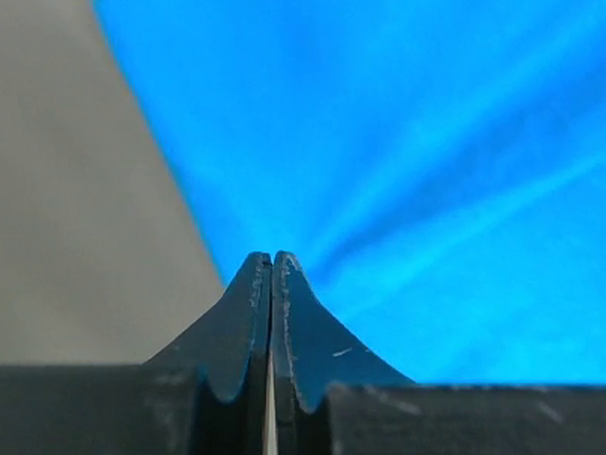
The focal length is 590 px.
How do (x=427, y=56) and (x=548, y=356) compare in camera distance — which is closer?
(x=427, y=56)

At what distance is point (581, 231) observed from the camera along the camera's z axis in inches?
7.17

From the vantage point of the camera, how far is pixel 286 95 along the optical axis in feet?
0.567

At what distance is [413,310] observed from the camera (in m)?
0.196

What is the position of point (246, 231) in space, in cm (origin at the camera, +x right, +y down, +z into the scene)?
(-1.9, 0.1, 19.1)

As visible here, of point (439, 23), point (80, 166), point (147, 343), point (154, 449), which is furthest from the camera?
point (147, 343)

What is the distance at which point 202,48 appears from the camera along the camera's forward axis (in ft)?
0.558

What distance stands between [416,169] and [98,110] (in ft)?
0.333

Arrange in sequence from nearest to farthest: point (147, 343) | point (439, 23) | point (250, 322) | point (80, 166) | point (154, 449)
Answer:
point (154, 449), point (250, 322), point (439, 23), point (80, 166), point (147, 343)

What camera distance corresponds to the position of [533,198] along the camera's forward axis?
179 millimetres

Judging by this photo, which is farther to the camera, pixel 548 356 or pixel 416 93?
pixel 548 356

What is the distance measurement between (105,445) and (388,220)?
159 mm

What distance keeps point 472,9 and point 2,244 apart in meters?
0.171

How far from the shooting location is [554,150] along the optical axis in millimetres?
174

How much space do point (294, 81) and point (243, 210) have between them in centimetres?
4.5

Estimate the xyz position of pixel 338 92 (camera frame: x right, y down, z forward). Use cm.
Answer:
(1.0, -4.0, 17.1)

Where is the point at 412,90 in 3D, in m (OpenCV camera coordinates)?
(0.032, -0.040, 0.170)

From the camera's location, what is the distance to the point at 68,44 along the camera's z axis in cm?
17.4

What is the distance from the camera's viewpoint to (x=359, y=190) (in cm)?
18.3

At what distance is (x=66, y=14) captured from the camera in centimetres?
17.0

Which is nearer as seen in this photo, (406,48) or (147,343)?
(406,48)

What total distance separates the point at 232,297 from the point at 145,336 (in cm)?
11.0

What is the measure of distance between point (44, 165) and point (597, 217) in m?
0.175
